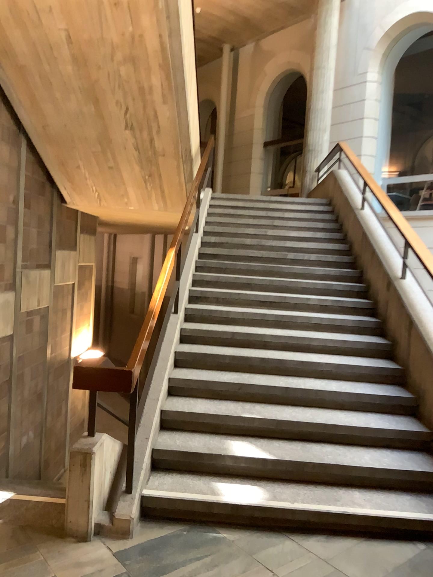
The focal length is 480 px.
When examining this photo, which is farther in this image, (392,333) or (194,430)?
(392,333)

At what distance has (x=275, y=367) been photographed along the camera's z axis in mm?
4043

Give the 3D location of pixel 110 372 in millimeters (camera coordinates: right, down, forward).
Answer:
(-556, 475, 2549)

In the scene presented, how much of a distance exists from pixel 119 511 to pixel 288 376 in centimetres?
174

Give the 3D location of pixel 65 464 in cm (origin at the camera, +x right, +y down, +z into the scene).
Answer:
(-82, 100, 264)

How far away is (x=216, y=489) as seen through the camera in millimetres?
2979

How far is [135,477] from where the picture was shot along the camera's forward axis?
298 cm

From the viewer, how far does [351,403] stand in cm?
375

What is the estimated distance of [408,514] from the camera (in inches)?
110

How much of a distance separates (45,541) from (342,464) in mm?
1867

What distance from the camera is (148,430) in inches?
128

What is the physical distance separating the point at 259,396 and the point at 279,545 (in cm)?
122

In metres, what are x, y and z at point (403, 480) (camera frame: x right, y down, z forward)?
(1.23, 1.29, 3.15)

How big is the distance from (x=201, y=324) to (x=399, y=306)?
1.79 meters

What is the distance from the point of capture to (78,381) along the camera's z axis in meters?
2.61

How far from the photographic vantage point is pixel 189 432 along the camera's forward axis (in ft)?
11.3

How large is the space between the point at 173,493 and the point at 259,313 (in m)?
2.21

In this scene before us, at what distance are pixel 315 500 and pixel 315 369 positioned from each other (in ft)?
4.26

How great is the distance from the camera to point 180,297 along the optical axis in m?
4.21
